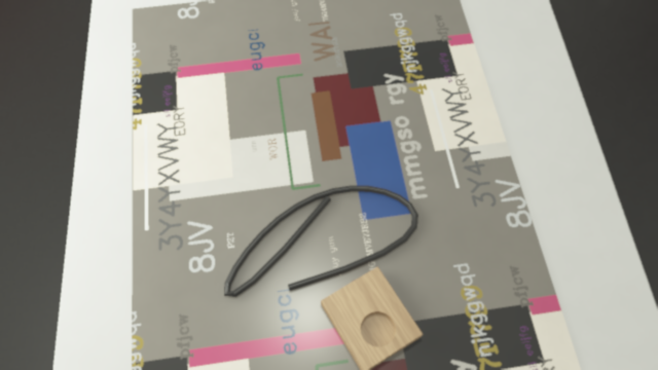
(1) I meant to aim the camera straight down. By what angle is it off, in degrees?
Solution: 25°
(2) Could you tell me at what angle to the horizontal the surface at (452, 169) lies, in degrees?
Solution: 0°
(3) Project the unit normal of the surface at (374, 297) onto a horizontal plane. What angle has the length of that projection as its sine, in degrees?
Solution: 0°
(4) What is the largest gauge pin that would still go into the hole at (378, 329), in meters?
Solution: 0.031 m
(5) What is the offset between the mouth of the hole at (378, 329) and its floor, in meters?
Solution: 0.008 m
